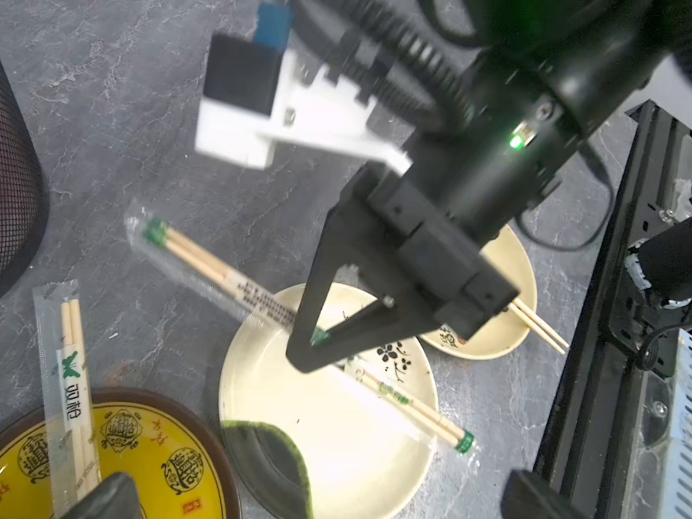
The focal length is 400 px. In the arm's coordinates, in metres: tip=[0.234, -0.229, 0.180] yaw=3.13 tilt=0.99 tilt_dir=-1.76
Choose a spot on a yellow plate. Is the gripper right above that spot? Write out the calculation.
Yellow plate: pixel (154, 441)
Going straight down, the gripper lands at: (248, 490)
Error right in the image: about -0.056 m
Error up in the image: about 0.023 m
Image right, in the arm's axes = (cos(yaw), sin(yaw)) = (cos(3.13), sin(3.13)) = (-1.000, 0.012)
Image up, in the arm's axes = (-sin(yaw), cos(yaw)) = (-0.012, -1.000)
Move = error right * image right + error up * image up = -0.056 * (-1.000, 0.012) + 0.023 * (-0.012, -1.000) = (0.056, -0.024) m
Goal = tip + move = (0.234, -0.229) + (0.056, -0.024) = (0.290, -0.253) m
Length of the move = sqrt(0.056^2 + (-0.024)^2) = 0.061 m
Lined up (within 0.02 m)? 0.061 >= 0.02, so no
